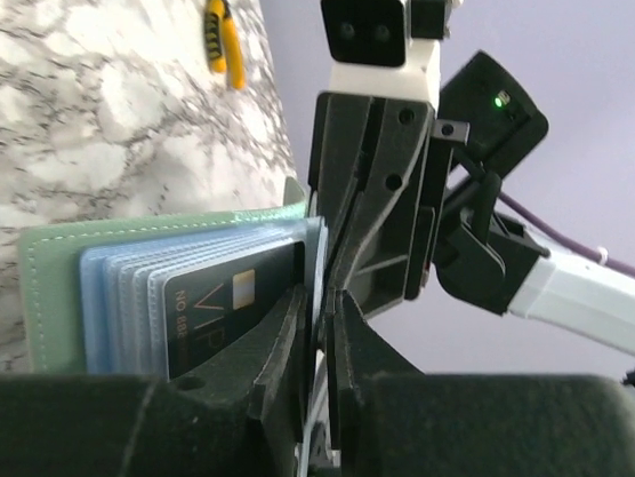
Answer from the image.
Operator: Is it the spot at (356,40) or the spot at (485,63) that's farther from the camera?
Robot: The spot at (485,63)
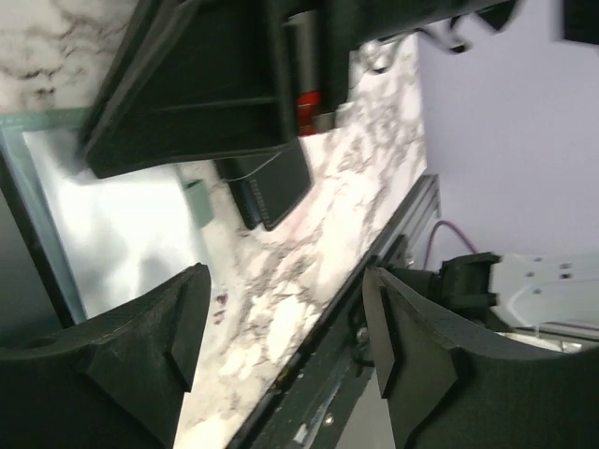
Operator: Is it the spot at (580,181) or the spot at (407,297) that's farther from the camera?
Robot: The spot at (580,181)
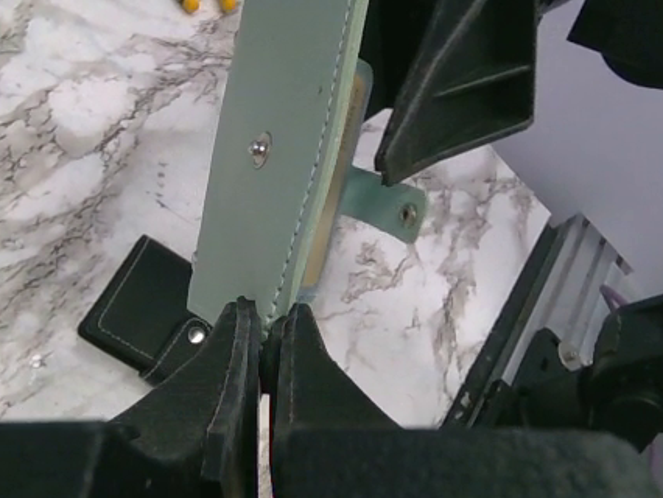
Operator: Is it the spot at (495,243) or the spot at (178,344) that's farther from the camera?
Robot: The spot at (495,243)
